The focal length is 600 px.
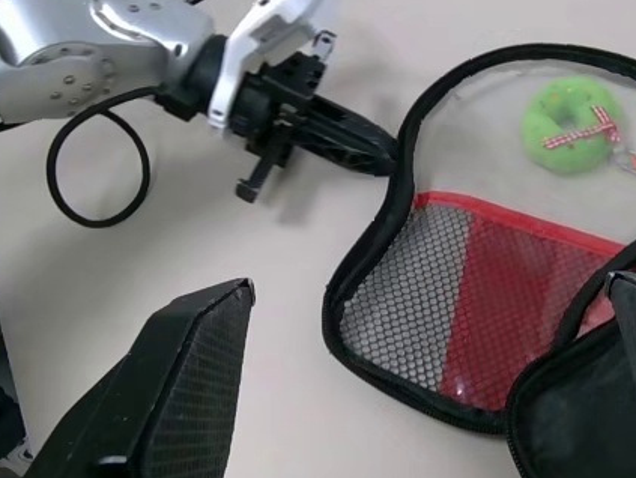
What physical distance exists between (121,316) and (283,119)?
145 millimetres

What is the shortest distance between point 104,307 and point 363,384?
15.5 centimetres

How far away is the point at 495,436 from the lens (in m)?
0.249

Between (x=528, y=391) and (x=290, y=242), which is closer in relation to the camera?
(x=528, y=391)

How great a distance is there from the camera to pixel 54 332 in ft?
1.095

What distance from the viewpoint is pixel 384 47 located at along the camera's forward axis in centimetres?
44.2

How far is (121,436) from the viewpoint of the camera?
0.207 ft

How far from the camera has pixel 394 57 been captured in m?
0.432

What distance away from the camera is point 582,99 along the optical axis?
0.362 m

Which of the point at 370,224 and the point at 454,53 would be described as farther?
the point at 454,53

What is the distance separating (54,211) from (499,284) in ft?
0.919

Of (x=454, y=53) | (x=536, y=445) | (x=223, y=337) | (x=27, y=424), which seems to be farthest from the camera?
(x=454, y=53)

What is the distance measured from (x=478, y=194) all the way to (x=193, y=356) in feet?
0.929

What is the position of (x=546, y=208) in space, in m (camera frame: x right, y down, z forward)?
(0.127, -0.017, 0.321)

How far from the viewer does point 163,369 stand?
0.236 feet

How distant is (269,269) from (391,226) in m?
0.071

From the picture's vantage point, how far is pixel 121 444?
0.204 feet

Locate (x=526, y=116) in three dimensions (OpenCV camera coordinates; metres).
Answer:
(0.132, -0.077, 0.365)

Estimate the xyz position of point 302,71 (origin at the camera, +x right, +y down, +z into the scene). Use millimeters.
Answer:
(-8, -98, 351)

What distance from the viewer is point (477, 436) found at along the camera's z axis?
0.822 feet

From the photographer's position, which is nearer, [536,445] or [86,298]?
[536,445]

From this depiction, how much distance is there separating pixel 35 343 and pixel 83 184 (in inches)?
4.57

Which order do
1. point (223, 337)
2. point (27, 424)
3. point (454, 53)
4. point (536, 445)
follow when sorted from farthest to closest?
point (454, 53) > point (27, 424) > point (536, 445) > point (223, 337)
